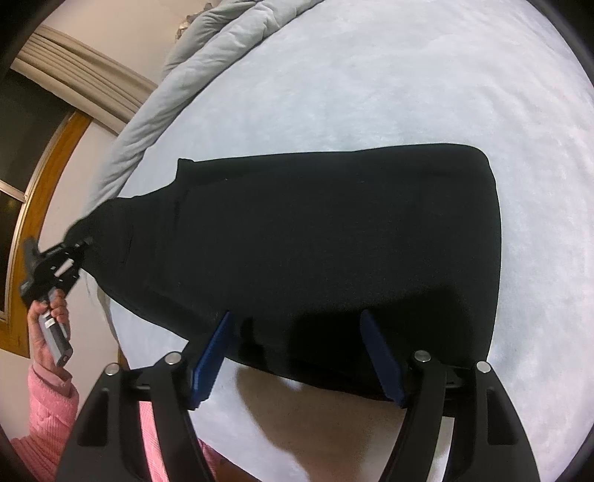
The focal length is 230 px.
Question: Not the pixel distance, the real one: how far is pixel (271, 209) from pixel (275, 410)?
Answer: Roughly 15.4 centimetres.

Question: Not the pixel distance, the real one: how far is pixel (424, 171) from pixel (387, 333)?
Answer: Roughly 11.2 centimetres.

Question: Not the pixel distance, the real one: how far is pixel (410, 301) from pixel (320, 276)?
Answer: Roughly 5.7 centimetres.

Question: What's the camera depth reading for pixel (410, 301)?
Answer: Roughly 11.2 centimetres.

